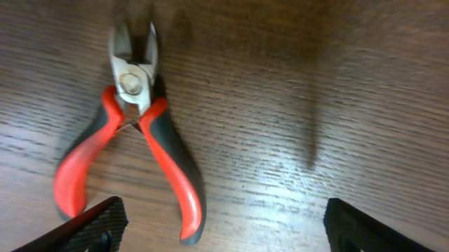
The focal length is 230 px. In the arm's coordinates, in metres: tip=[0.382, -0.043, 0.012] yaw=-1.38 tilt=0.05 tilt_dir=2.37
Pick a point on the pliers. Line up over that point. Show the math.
Pliers: pixel (135, 73)
Going straight down, the gripper lands at: (223, 177)
Error right in the image ~ -0.032 m
Error up in the image ~ 0.054 m
Image right, in the arm's axes = (cos(yaw), sin(yaw)) = (cos(-1.38), sin(-1.38)) = (0.190, -0.982)
Image up, in the arm's axes = (-sin(yaw), cos(yaw)) = (0.982, 0.190)
Move = error right * image right + error up * image up = -0.032 * (0.190, -0.982) + 0.054 * (0.982, 0.190) = (0.047, 0.042) m
New position = tip + move = (0.382, -0.043) + (0.047, 0.042) = (0.429, -0.001) m
Length of the move = sqrt(0.047**2 + 0.042**2) = 0.063 m
Lined up before moving (within 0.02 m)? 0.063 >= 0.02, so no
